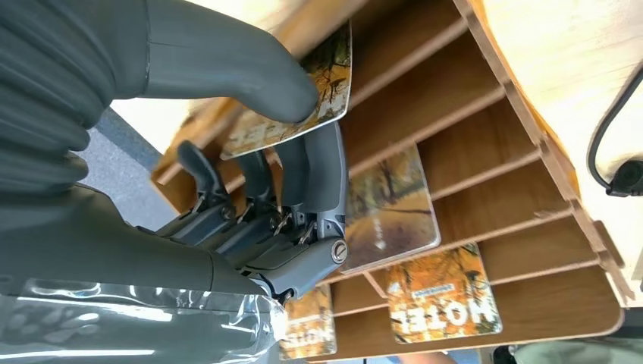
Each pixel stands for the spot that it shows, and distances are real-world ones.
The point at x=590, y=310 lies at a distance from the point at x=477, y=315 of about 1.8 inches.
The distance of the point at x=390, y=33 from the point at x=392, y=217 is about 3.2 inches.
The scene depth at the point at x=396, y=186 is 6.3 inches.
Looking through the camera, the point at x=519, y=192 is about 5.5 inches away.
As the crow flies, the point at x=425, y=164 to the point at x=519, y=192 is 1.6 inches.
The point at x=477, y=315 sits 6.0 inches from the camera.
